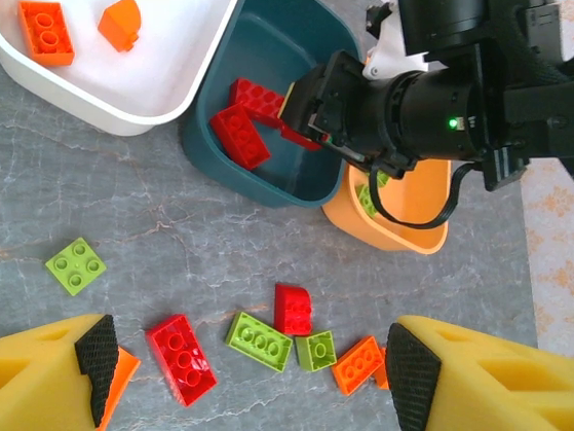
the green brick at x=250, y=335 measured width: 3.1 cm
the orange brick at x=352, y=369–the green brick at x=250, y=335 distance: 13.1 cm
